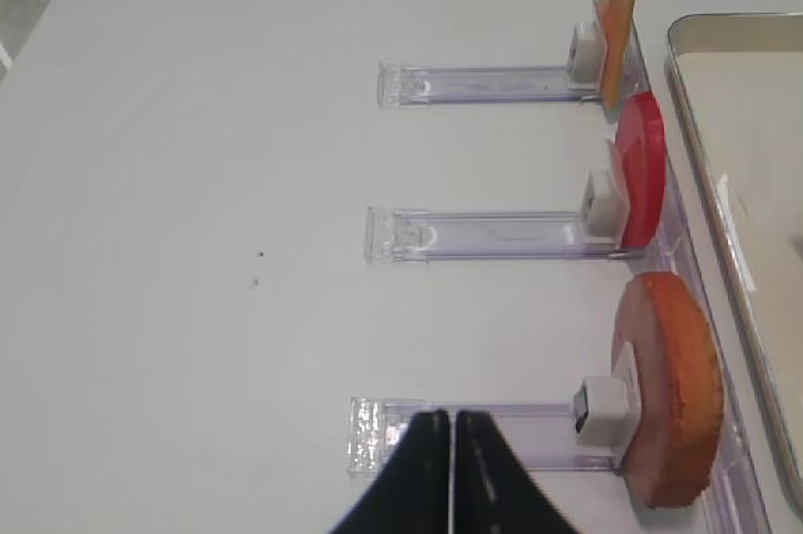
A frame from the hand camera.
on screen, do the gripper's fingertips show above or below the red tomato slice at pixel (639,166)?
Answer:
In the picture, the gripper's fingertips are below the red tomato slice at pixel (639,166).
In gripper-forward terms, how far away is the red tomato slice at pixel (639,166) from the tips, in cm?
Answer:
Approx. 23.9cm.
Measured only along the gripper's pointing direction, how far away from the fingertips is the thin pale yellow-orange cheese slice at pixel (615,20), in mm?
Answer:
I'd say 339mm.
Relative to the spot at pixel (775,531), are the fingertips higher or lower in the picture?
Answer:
The fingertips are higher in the picture.
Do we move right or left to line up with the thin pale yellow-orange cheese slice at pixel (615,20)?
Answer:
Right, as far as I can tell.
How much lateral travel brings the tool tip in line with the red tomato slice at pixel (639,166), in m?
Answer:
0.099m right to line up with the red tomato slice at pixel (639,166).
